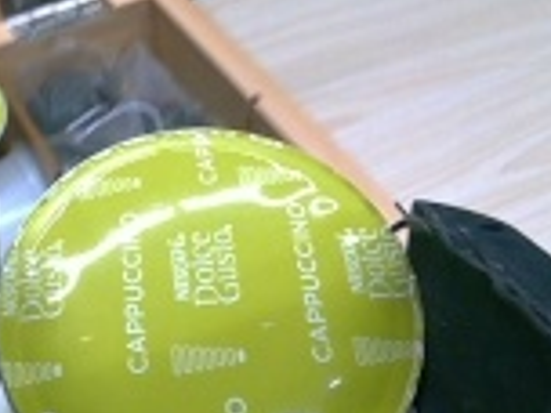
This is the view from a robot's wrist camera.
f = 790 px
Operator: If I'm looking through this camera, how far away is the green-lidded cappuccino capsule seen at column 204, row 327? No need to be exact.
Robot: 82mm
Operator: If I'm looking through this camera, how far away is the point at column 175, row 255? No need to be exact.
Robot: 85mm
Operator: If I'm looking through this camera, how far away is the point at column 498, row 146? No need to be exact.
Robot: 366mm
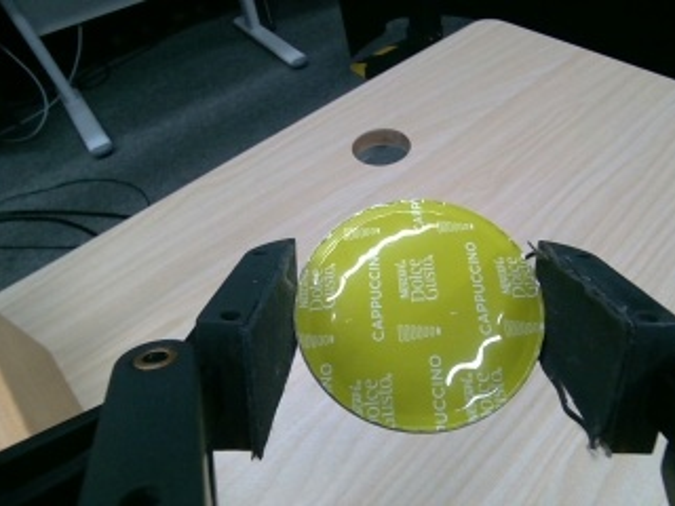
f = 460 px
Operator: If I'm looking through this camera, how far away is the yellow-green coffee capsule seen at column 418, row 315? No need to be exact.
Robot: 81mm
Operator: If I'm looking through this camera, how far away is the point at column 273, row 123? No need to be exact.
Robot: 1566mm
Operator: If I'm looking through this camera, how far away is the point at column 325, row 399? No need to be exact.
Robot: 256mm
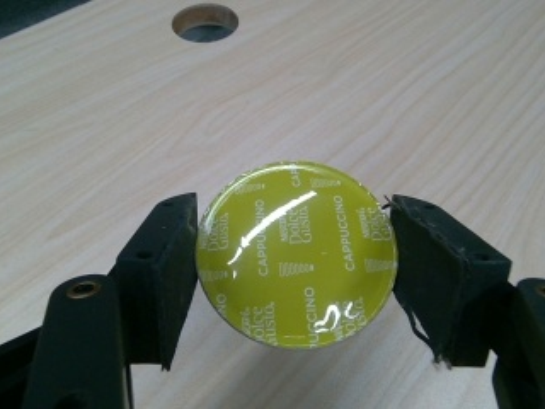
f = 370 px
Operator: If I'm looking through this camera, how far away is the point at column 494, row 31? No need to be exact.
Robot: 281mm
Operator: If I'm looking through this camera, how far away is the wooden table seen at column 55, row 145? No need to be exact.
Robot: 208mm
Operator: If I'm looking through this camera, how far away is the round yellow-green coffee capsule seen at column 297, row 253? No need to be exact.
Robot: 82mm
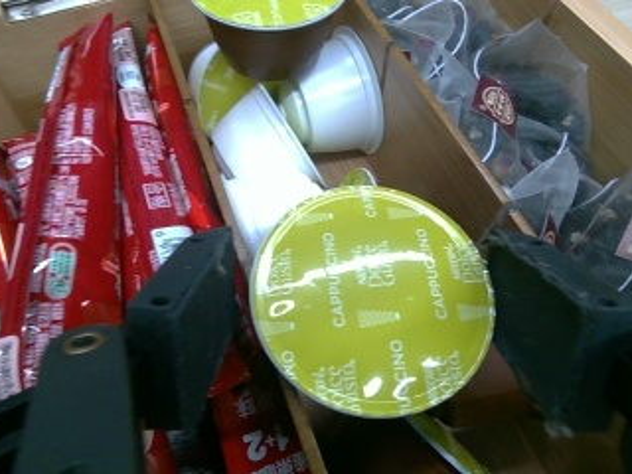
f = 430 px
Operator: If I'm looking through this camera, how far away is the green-lidded cappuccino capsule seen at column 372, row 299? No need to be exact.
Robot: 83mm
Operator: If I'm looking through this camera, how far away is the point at column 117, row 174? No need to be exact.
Robot: 124mm
Operator: If I'm looking through this camera, how far away is the point at column 455, row 119? No need to be exact.
Robot: 142mm
